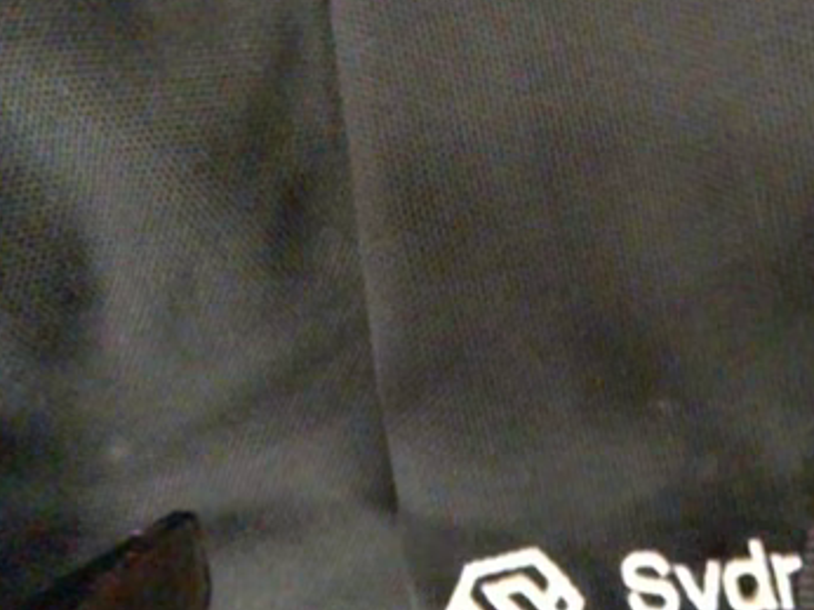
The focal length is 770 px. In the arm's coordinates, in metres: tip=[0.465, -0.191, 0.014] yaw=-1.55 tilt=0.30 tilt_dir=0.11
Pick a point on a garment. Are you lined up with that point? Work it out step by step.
Garment: pixel (438, 213)
Going straight down, the gripper lands at: (524, 499)
Error right in the image: about -0.012 m
Error up in the image: about 0.041 m
Image right, in the arm's axes = (cos(yaw), sin(yaw)) = (cos(-1.55), sin(-1.55)) = (0.021, -1.000)
Image up, in the arm's axes = (-sin(yaw), cos(yaw)) = (1.000, 0.021)
Move = error right * image right + error up * image up = -0.012 * (0.021, -1.000) + 0.041 * (1.000, 0.021) = (0.041, 0.013) m
New position = tip + move = (0.465, -0.191) + (0.041, 0.013) = (0.506, -0.178) m
Length of the move = sqrt(0.041^2 + 0.013^2) = 0.043 m
Lined up (within 0.02 m)? 0.043 >= 0.02, so no
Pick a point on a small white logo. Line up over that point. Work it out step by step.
Small white logo: pixel (516, 604)
Going straight down, the gripper lands at: (524, 499)
Error right in the image: about -0.001 m
Error up in the image: about -0.015 m
Image right, in the arm's axes = (cos(yaw), sin(yaw)) = (cos(-1.55), sin(-1.55)) = (0.021, -1.000)
Image up, in the arm's axes = (-sin(yaw), cos(yaw)) = (1.000, 0.021)
Move = error right * image right + error up * image up = -0.001 * (0.021, -1.000) + (-0.015) * (1.000, 0.021) = (-0.015, 0.001) m
New position = tip + move = (0.465, -0.191) + (-0.015, 0.001) = (0.450, -0.190) m
Length of the move = sqrt((-0.015)^2 + 0.001^2) = 0.015 m
Lined up already (within 0.02 m)? 0.015 < 0.02, so yes
